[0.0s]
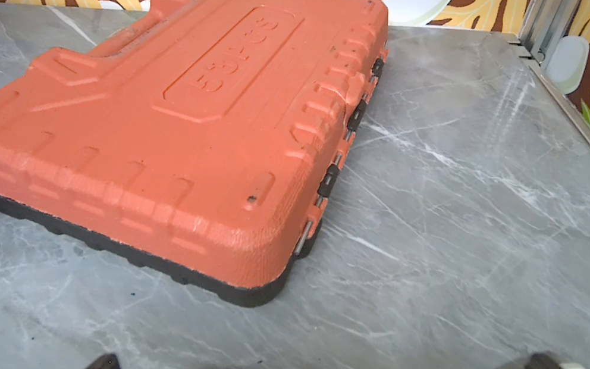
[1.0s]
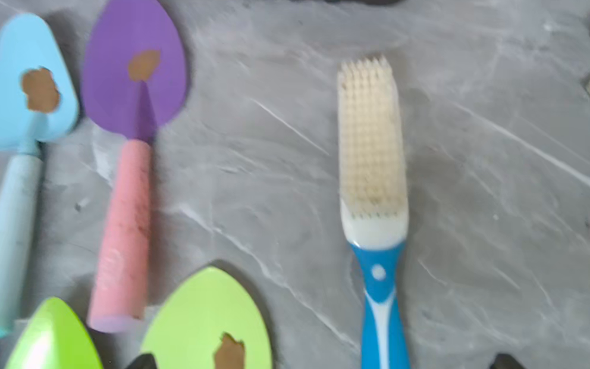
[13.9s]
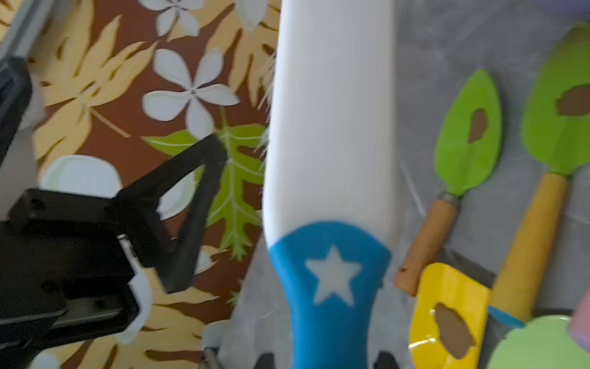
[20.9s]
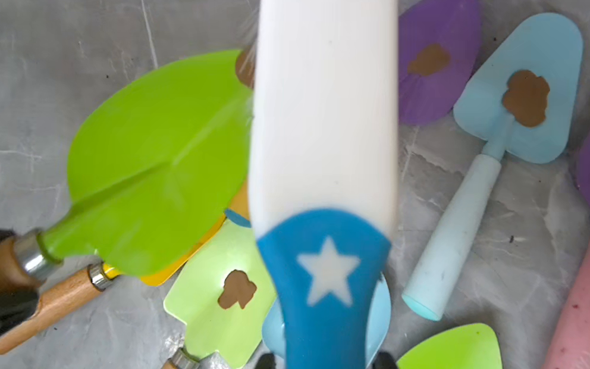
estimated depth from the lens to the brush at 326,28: 91 mm
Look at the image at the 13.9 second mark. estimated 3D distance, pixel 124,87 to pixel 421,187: 453 mm
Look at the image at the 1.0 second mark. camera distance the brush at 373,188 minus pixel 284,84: -61 mm
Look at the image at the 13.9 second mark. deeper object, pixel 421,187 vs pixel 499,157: Pixel 421,187
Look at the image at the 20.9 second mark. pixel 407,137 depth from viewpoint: 282 mm
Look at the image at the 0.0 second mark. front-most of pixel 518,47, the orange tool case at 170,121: The orange tool case at 170,121
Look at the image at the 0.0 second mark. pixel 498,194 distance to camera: 269 mm
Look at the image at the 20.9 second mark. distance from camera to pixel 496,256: 257 mm
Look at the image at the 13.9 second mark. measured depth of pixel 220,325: 718 mm
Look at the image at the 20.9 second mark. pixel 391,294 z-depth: 271 mm
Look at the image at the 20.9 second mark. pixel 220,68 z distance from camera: 162 mm
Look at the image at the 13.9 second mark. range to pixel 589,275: 250 mm
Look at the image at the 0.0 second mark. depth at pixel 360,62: 267 mm
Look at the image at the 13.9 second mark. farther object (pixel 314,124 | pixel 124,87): Pixel 124,87
